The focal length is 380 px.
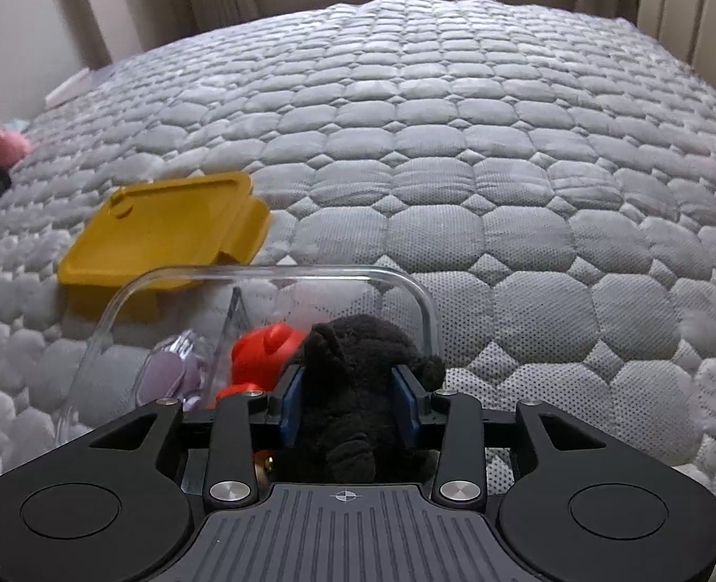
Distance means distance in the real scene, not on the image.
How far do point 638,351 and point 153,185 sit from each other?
44.6 cm

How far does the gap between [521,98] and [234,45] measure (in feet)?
2.329

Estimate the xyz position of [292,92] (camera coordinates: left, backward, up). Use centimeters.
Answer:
(9.1, -49.5, 27.9)

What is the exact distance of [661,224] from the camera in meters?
0.261

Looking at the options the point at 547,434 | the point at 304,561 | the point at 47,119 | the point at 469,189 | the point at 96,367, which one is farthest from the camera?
the point at 47,119

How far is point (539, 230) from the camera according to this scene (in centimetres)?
27.3

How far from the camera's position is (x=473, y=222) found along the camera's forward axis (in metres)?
0.286

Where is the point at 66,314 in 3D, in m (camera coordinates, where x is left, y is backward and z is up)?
(0.262, -0.280, -0.023)

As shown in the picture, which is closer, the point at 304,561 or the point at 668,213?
the point at 304,561

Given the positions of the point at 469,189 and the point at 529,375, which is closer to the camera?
the point at 529,375

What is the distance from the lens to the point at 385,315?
0.244 meters

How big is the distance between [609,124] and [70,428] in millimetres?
612

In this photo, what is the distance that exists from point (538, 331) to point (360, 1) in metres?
1.953

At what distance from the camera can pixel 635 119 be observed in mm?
375

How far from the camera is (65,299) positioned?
29.2 cm

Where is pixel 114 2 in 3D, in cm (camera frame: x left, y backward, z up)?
(101.1, -105.3, 121.1)

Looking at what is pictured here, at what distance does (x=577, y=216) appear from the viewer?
279 mm

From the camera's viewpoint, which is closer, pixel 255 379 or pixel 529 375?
pixel 255 379

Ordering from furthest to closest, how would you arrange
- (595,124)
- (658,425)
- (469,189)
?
1. (595,124)
2. (469,189)
3. (658,425)

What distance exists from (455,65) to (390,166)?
11.62 inches

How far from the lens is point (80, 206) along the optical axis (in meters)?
0.395

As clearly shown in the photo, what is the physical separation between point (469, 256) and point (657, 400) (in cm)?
16.2

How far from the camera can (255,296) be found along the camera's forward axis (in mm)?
266
